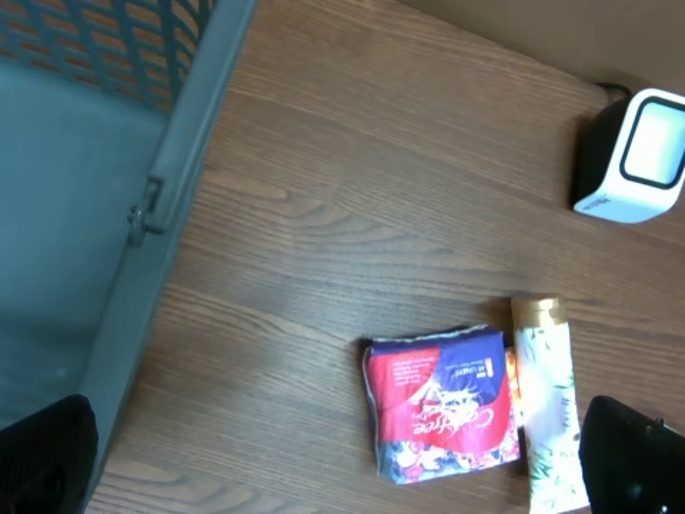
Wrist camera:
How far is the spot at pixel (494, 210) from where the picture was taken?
about 518 millimeters
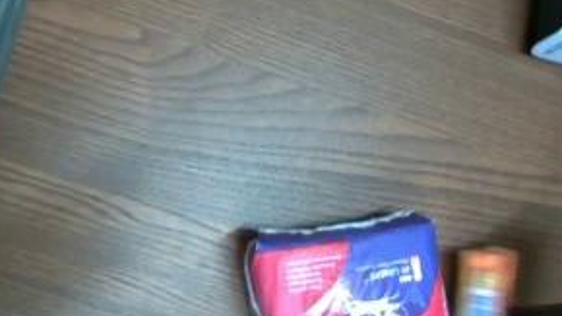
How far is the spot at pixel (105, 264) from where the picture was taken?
about 441 millimeters
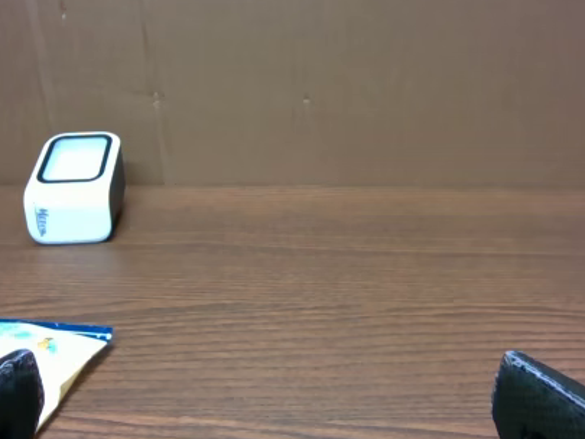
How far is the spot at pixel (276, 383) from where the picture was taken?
about 331 millimeters
